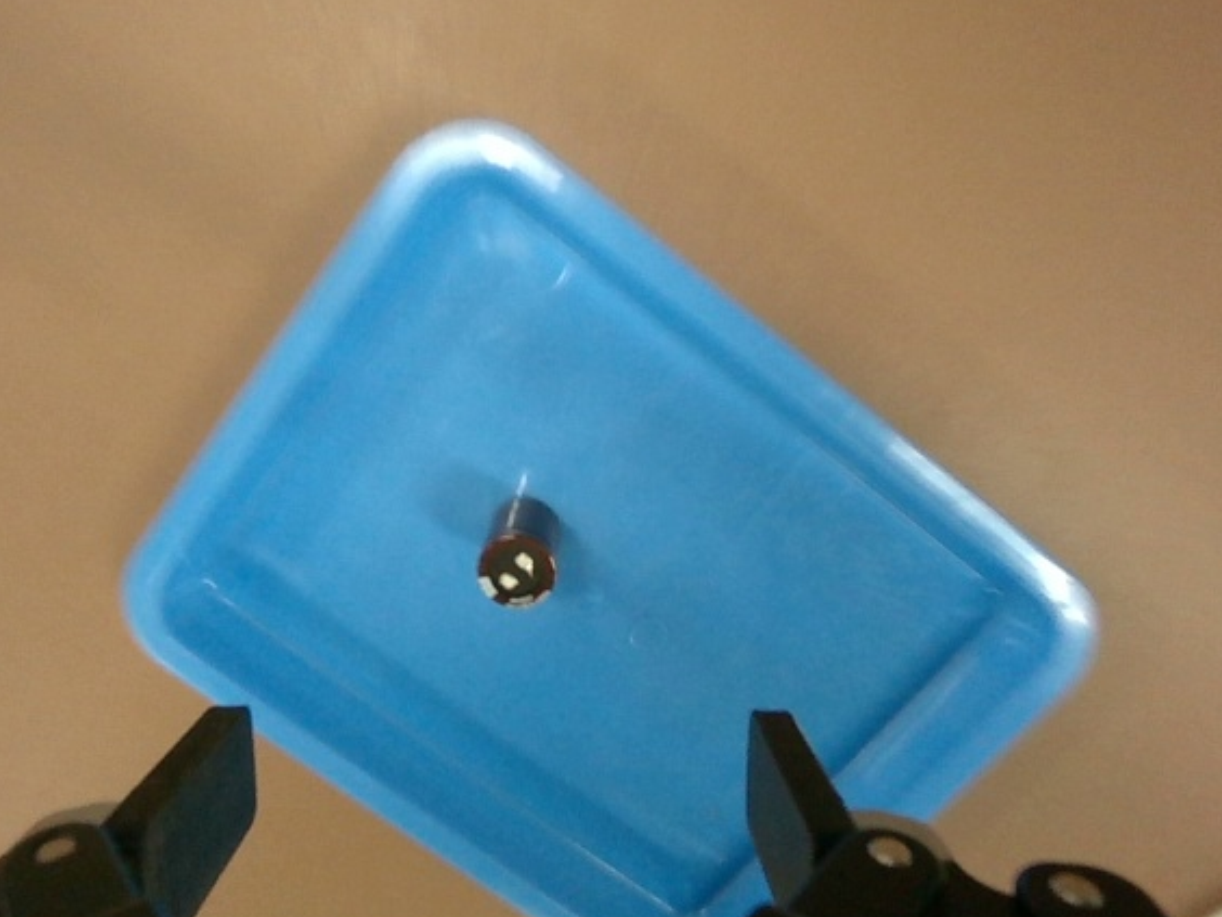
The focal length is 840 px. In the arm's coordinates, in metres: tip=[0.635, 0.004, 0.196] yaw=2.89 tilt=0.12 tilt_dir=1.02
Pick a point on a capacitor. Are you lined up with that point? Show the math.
Capacitor: at (514, 564)
Spot straight below the gripper: (544, 491)
Gap right in the picture ≈ -0.010 m
Gap up in the picture ≈ -0.015 m
Picture right, in the arm's axes = (cos(yaw), sin(yaw)) = (cos(2.89), sin(2.89)) = (-0.969, 0.249)
Picture up, in the arm's axes = (-sin(yaw), cos(yaw)) = (-0.249, -0.969)
Move = gap right × picture right + gap up × picture up = -0.010 × (-0.969, 0.249) + (-0.015) × (-0.249, -0.969) = (0.013, 0.012) m
Goal = tip + move = (0.635, 0.004) + (0.013, 0.012) = (0.648, 0.016) m
Length of the move = √(0.013² + 0.012²) = 0.018 m
Lined up (within 0.02 m)? 0.018 < 0.02, so yes
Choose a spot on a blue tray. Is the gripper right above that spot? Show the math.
Blue tray: at (499, 341)
Spot straight below the gripper: (544, 491)
Gap right in the picture ≈ -0.016 m
Gap up in the picture ≈ 0.064 m
Picture right, in the arm's axes = (cos(yaw), sin(yaw)) = (cos(2.89), sin(2.89)) = (-0.969, 0.249)
Picture up, in the arm's axes = (-sin(yaw), cos(yaw)) = (-0.249, -0.969)
Move = gap right × picture right + gap up × picture up = -0.016 × (-0.969, 0.249) + 0.064 × (-0.249, -0.969) = (0.000, -0.066) m
Goal = tip + move = (0.635, 0.004) + (0.000, -0.066) = (0.635, -0.062) m
Length of the move = √(0.000² + (-0.066)²) = 0.066 m
Lined up (within 0.02 m)? 0.066 ≥ 0.02, so no
